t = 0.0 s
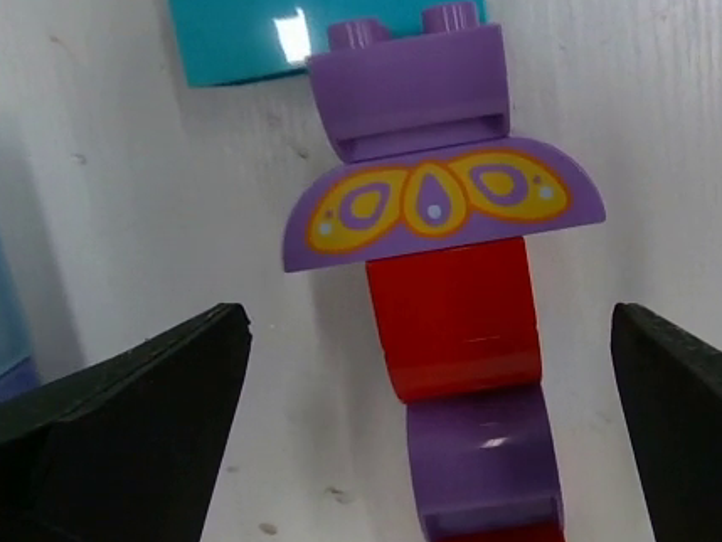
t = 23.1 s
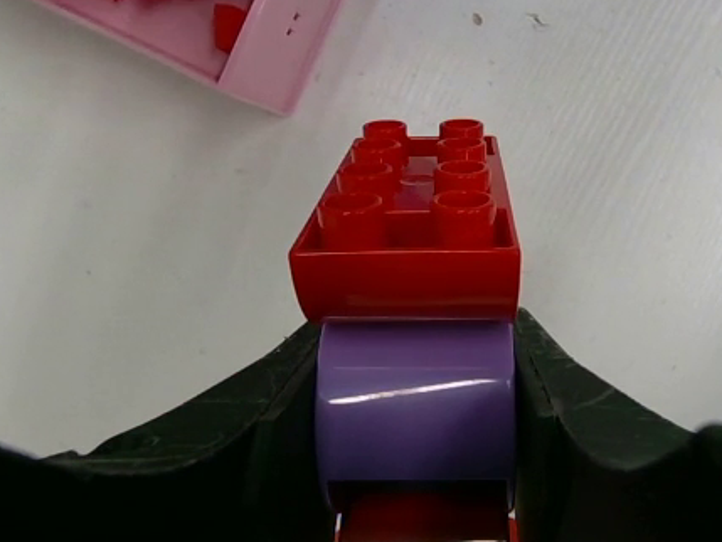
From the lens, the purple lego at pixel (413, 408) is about 101 millimeters away.
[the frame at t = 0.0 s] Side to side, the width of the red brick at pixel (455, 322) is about 32 millimeters.
